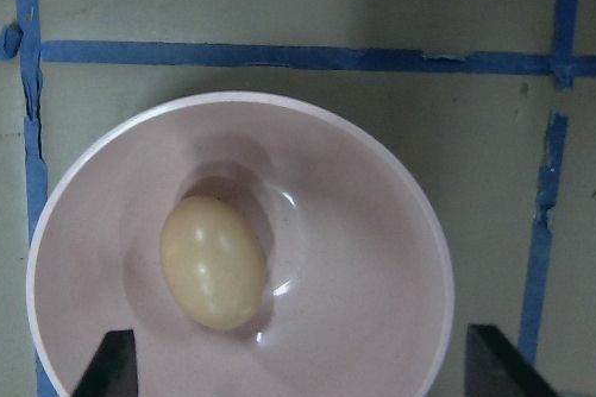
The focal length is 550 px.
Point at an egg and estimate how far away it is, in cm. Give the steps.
Pixel: (212, 257)
Edge pixels: (182, 201), (243, 324)
Size in pixels = sqrt((243 - 182)^2 + (324 - 201)^2) = 137 px
Real size ≈ 5.7 cm
Depth = focal length * real size / size in pixels = 550 * 5.7 / 137 = 22.9 cm
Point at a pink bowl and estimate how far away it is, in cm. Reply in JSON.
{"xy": [342, 348], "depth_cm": 23.3}
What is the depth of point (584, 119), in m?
0.249
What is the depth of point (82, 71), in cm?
24.5
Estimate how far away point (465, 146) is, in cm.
25.2
